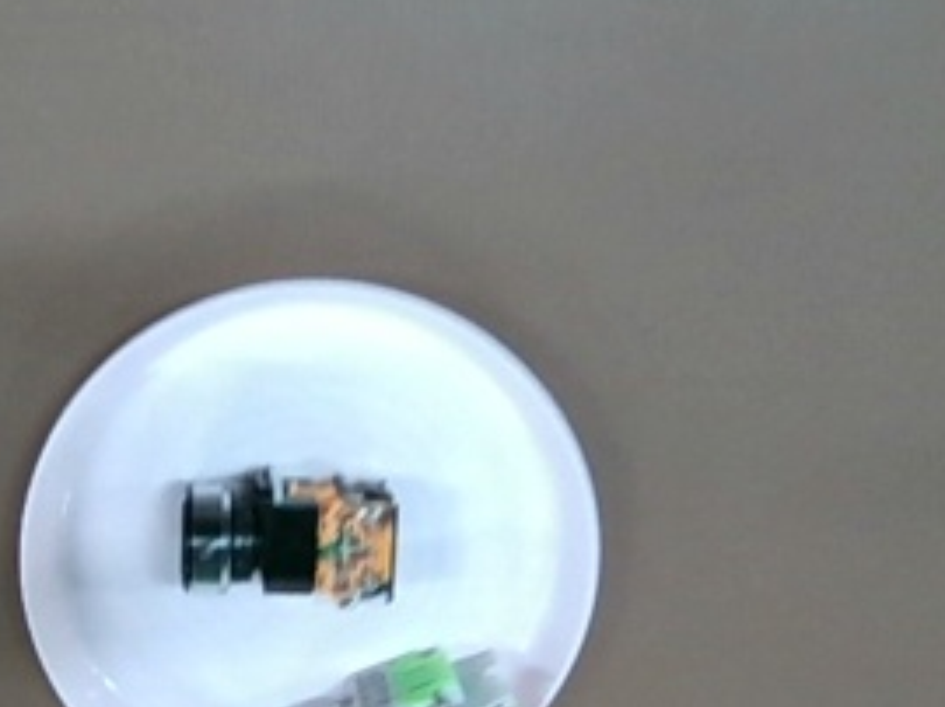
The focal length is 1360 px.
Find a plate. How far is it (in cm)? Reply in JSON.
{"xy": [292, 376], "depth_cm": 42.7}
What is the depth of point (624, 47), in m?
0.406
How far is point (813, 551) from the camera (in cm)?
45.2
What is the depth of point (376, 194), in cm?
41.6
